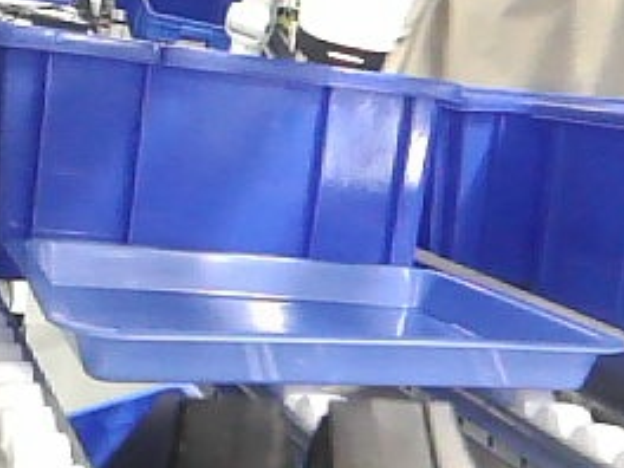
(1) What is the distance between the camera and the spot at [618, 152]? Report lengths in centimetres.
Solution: about 89.4 centimetres
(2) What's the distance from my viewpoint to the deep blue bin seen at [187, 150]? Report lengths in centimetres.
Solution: about 83.7 centimetres
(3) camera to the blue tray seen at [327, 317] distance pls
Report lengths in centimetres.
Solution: about 79.9 centimetres
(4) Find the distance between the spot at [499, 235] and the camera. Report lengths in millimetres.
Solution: about 1002 millimetres
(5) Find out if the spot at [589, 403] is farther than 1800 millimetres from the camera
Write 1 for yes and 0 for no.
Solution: 0
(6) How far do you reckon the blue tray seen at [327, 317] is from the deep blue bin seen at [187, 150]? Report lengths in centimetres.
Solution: about 15.9 centimetres
